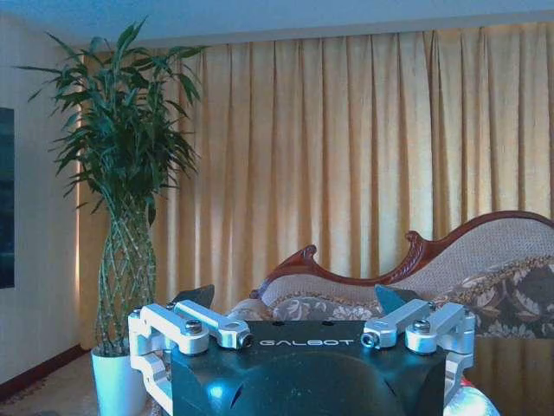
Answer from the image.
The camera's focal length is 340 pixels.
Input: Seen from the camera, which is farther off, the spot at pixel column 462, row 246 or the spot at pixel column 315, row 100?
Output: Seen from the camera, of the spot at pixel column 462, row 246 and the spot at pixel column 315, row 100 the further one is the spot at pixel column 315, row 100.
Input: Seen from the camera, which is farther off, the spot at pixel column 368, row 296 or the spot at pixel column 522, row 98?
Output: Seen from the camera, of the spot at pixel column 368, row 296 and the spot at pixel column 522, row 98 the further one is the spot at pixel column 522, row 98.
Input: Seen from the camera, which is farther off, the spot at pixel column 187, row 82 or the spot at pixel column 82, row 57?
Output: Seen from the camera, of the spot at pixel column 187, row 82 and the spot at pixel column 82, row 57 the further one is the spot at pixel column 82, row 57.
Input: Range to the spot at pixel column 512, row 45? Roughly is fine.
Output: Relative to the camera, the spot at pixel column 512, row 45 sits at a depth of 2.3 metres.
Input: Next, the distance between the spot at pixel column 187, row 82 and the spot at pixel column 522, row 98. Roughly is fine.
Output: The estimated distance from the spot at pixel column 522, row 98 to the spot at pixel column 187, row 82 is 2.3 metres.
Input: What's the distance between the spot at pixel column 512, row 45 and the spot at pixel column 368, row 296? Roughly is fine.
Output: The vector from the spot at pixel column 512, row 45 to the spot at pixel column 368, row 296 has a length of 2.1 metres.
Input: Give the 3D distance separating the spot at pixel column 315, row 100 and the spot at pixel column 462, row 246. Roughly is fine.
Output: Measured point to point, the spot at pixel column 315, row 100 and the spot at pixel column 462, row 246 are 1.4 metres apart.
